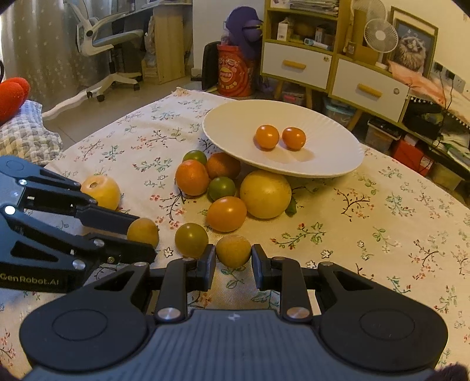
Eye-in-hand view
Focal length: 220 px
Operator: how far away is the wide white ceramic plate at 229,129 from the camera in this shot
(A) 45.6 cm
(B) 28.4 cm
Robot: B
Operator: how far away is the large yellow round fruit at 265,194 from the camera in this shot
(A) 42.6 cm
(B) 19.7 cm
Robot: B
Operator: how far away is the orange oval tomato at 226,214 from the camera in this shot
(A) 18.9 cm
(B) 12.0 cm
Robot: A
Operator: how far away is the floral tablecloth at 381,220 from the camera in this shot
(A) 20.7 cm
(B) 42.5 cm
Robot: A
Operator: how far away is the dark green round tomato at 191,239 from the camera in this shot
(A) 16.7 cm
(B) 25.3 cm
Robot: A
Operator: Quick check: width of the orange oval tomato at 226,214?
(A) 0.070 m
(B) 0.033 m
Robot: B
